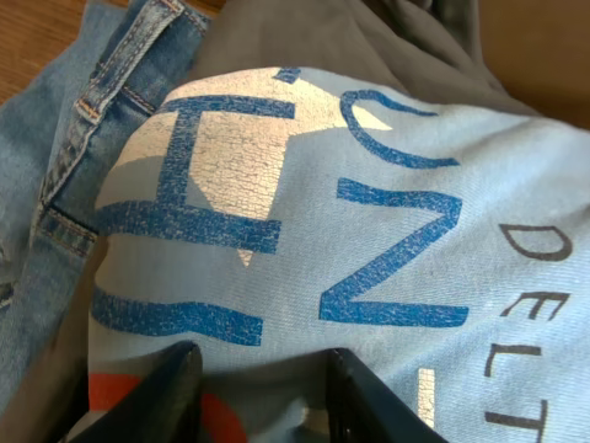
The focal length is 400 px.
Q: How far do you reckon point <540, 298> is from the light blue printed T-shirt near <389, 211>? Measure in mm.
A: 44 mm
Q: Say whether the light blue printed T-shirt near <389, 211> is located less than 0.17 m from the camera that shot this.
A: yes
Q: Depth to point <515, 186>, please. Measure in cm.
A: 12.0 cm
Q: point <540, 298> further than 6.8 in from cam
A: no
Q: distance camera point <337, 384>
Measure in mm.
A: 84 mm
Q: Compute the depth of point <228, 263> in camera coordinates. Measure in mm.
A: 96 mm
